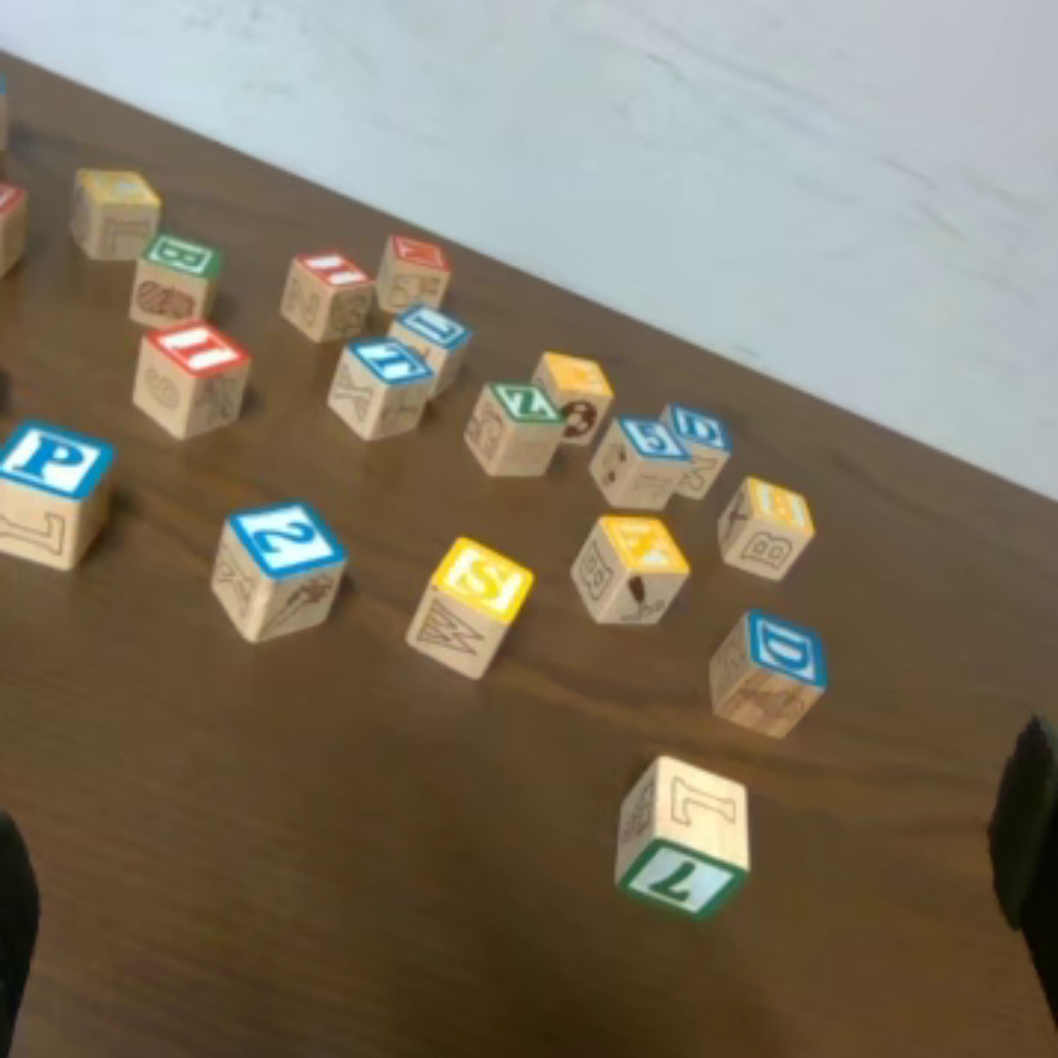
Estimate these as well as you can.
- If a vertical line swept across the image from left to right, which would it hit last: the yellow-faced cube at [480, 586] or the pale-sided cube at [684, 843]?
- the pale-sided cube
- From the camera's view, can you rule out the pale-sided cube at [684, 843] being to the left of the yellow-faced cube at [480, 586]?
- yes
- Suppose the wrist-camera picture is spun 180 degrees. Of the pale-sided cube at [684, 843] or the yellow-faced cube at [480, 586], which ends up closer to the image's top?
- the pale-sided cube
